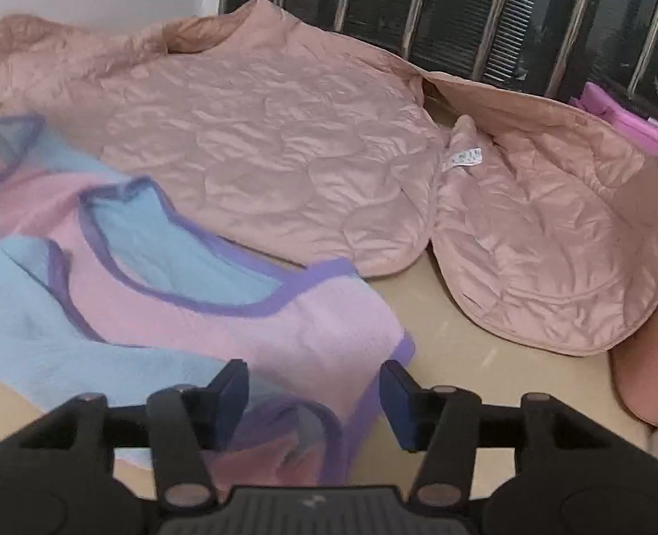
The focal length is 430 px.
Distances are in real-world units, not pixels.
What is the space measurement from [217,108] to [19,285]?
1.199ft

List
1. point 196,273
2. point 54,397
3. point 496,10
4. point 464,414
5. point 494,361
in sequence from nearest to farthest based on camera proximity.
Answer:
point 464,414, point 54,397, point 494,361, point 196,273, point 496,10

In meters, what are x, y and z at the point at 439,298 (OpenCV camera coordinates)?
(0.070, 0.020, 0.265)

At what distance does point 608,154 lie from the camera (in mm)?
359

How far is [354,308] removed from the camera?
0.23 meters

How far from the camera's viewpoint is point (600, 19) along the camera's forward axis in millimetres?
506

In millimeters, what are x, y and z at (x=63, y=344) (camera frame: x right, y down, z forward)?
(-149, 44, 205)

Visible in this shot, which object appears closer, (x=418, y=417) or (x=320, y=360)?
(x=418, y=417)

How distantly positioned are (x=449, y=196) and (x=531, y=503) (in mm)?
303

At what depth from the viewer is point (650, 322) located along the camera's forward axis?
23.1cm

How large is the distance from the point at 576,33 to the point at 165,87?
66.0cm

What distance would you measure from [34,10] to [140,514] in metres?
0.79

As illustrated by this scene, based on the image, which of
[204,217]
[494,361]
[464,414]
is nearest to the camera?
[464,414]

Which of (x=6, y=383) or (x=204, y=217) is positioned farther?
(x=204, y=217)

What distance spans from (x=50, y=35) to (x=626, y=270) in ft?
2.76

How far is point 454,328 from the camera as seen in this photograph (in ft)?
0.81

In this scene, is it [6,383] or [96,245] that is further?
[96,245]

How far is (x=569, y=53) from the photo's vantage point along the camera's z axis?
55.9cm

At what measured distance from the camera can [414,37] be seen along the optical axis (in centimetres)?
66.7

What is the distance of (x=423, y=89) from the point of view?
0.62 metres

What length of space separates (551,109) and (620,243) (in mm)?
221

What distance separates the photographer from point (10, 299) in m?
0.21

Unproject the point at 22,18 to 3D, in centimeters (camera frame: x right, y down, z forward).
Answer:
(-49.2, -40.3, 46.6)
